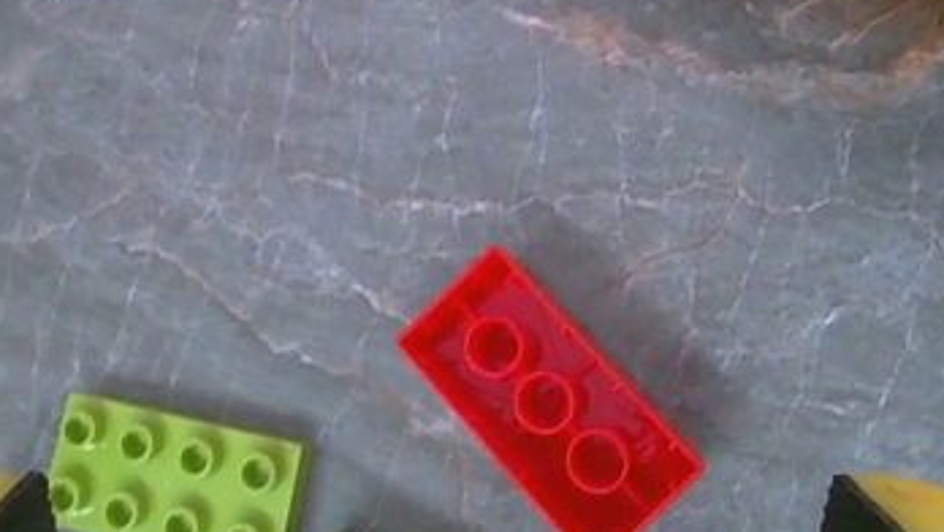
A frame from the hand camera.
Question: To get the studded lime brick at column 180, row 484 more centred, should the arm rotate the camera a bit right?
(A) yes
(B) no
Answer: B

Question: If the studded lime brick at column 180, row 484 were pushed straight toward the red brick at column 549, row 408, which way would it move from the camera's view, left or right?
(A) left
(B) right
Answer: B

